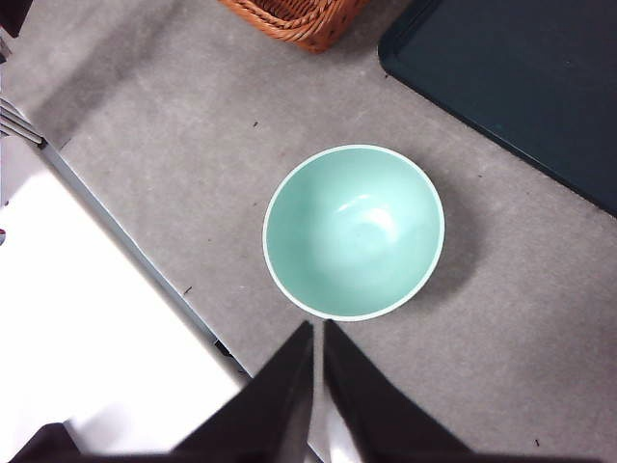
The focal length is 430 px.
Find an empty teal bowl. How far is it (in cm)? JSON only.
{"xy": [354, 232], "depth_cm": 33.6}
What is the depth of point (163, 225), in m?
0.391
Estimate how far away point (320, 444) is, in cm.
30.3
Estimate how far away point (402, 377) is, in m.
0.301
